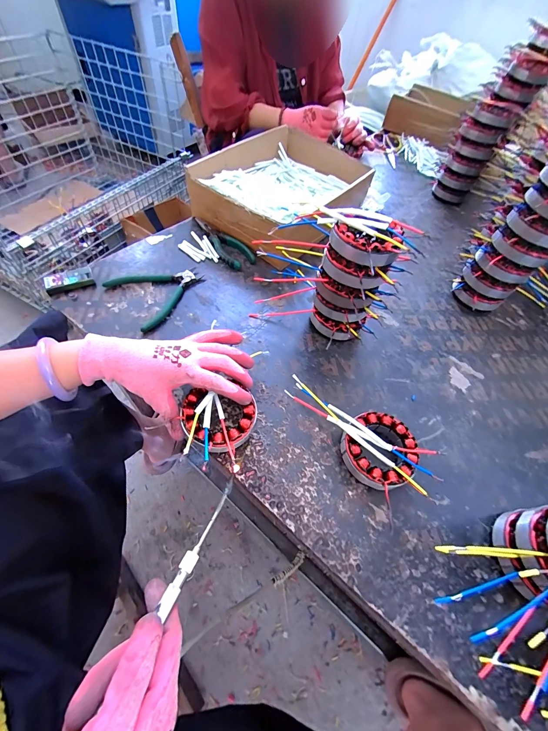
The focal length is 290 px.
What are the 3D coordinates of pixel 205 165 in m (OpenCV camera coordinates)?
(-0.129, -0.374, 0.542)

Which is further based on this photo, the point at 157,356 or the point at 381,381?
the point at 381,381

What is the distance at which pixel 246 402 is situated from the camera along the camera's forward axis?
1.113ft

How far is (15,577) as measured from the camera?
304 mm

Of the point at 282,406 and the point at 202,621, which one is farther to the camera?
the point at 202,621

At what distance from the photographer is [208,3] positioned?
673 mm

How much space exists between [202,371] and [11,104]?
1.541 meters

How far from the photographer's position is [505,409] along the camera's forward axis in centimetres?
42.0

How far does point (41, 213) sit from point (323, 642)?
1739mm

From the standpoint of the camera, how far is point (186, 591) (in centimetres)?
69.8

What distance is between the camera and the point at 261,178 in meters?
0.626

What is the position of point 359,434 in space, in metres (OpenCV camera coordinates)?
(0.101, 0.081, 0.341)

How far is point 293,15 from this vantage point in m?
0.861

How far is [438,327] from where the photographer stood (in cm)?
50.3

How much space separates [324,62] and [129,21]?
1095 mm

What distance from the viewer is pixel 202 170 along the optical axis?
542 mm

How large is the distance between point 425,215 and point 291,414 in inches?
25.61

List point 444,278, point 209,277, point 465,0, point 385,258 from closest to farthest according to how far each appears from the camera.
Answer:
point 385,258, point 209,277, point 444,278, point 465,0

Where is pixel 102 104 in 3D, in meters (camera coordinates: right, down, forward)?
(-0.695, -1.058, 1.176)

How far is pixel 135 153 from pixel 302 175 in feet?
3.341

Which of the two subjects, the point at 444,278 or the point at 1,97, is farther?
the point at 1,97

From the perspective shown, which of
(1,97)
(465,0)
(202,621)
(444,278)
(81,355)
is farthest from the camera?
(465,0)

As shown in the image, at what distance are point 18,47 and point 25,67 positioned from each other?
6.1 centimetres
